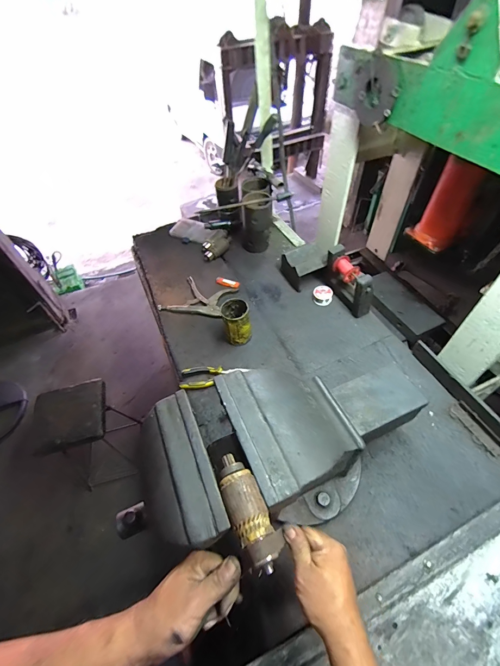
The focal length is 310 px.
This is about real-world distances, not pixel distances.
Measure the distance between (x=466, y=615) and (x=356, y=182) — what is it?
2462 mm

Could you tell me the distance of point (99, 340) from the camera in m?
1.928

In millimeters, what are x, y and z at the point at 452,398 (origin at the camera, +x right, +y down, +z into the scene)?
(473, 153, 713)

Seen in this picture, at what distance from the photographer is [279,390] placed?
49.1 cm

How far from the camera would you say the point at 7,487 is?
1.429 m

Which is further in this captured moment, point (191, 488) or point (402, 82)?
point (402, 82)

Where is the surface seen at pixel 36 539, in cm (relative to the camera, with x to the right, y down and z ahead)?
(-93.7, 90.8, 134.5)

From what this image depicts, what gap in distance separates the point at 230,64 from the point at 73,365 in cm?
237.7

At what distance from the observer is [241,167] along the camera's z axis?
103.2 cm

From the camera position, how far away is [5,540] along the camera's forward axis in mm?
1356

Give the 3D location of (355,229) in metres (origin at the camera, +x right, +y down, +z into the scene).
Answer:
(0.869, -0.855, 2.530)

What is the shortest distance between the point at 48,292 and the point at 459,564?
2108mm

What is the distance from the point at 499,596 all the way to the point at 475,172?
0.868m

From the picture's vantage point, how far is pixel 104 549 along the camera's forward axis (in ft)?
4.419

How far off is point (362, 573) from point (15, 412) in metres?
1.879

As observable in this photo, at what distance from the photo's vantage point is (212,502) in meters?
0.372

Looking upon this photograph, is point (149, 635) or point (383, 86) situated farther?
point (383, 86)

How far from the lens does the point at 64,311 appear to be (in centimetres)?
196.2

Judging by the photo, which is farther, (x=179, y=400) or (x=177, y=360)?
(x=177, y=360)

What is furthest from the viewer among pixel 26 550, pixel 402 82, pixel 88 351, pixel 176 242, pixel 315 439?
pixel 88 351

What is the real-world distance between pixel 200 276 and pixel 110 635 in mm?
883

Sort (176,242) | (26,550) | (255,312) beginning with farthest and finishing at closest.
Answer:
(26,550), (176,242), (255,312)

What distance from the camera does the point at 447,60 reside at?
570mm
